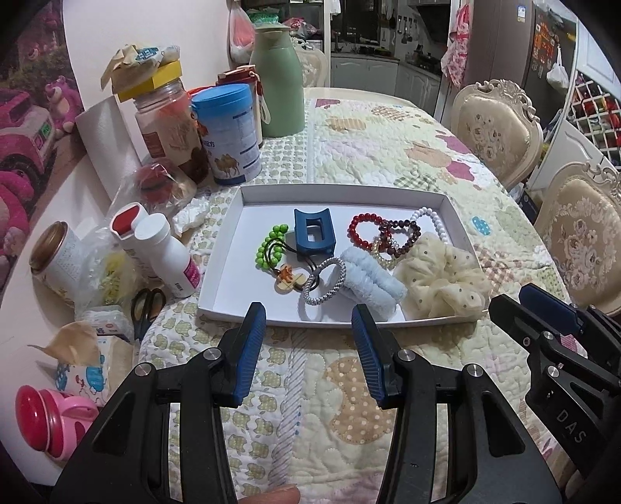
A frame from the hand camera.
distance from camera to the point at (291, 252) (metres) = 0.311
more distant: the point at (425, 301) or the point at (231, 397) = point at (425, 301)
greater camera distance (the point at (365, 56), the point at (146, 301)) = point at (365, 56)
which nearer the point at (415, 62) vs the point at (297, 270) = point at (297, 270)
